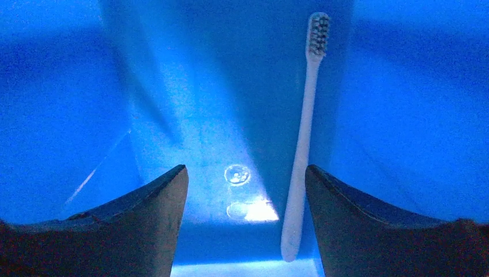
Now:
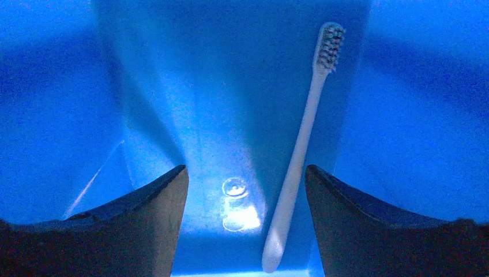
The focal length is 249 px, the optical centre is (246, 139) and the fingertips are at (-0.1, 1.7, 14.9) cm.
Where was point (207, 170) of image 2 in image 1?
[208, 158]
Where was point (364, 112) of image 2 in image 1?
[358, 96]
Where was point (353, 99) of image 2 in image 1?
[346, 83]
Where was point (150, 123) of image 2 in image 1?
[153, 113]
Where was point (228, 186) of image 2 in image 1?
[229, 174]
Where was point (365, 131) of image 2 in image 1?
[361, 116]
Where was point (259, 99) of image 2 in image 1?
[256, 87]
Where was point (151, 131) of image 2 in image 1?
[155, 121]
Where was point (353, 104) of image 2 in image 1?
[346, 88]
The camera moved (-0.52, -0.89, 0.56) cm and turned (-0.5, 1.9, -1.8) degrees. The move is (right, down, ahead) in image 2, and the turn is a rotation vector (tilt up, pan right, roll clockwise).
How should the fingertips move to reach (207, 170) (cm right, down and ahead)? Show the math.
Same point in image 1: (208, 158)
Lens distortion: small
With the camera's turn undone = (208, 158) rotated by (0.5, -1.9, 1.8) degrees = (199, 155)
Parallax in y = 155 - 170 = -15 px
Pixels from centre = 155 - 139 = 16 px
Depth = (focal length · move down - pixels from centre · move ahead) / parallax = (249 · (-0.89) - 16 · 0.56) / (-15) = (-221.61 - 8.96) / (-15) = -230.57 / (-15) = 15.4 cm
Right of the camera = (x - centre x) · depth / focal length = (207 - 246) · 15.4 / 249 = -2.4 cm
Down from the camera = (y - centre y) · depth / focal length = (170 - 139) · 15.4 / 249 = 1.9 cm
Offset = (right, down, depth) - fingertips = (-2.4, 1.9, 15.4) - (-0.1, 1.7, 14.9) = (-2.3, 0.2, 0.5) cm
Would the fingertips close on that exact spot? maybe
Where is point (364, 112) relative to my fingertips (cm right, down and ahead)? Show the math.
Same point in image 1: (358, 96)
Lens distortion: small
With the camera's turn undone = (358, 96) rotated by (0.5, -1.9, 1.8) degrees = (350, 98)
Parallax in x = 350 - 364 = -14 px
Pixels from centre = 350 - 246 = 104 px
Depth = (focal length · move right - pixels from centre · move ahead) / parallax = (249 · (-0.52) - 104 · 0.56) / (-14) = (-129.48 - 58.24) / (-14) = -187.72 / (-14) = 13.4 cm
Right of the camera = (x - centre x) · depth / focal length = (364 - 246) · 13.4 / 249 = 6.4 cm
Down from the camera = (y - centre y) · depth / focal length = (112 - 139) · 13.4 / 249 = -1.5 cm
Offset = (right, down, depth) - fingertips = (6.4, -1.5, 13.4) - (-0.1, 1.7, 14.9) = (6.5, -3.2, -1.5) cm
Would the fingertips close on that exact spot? no
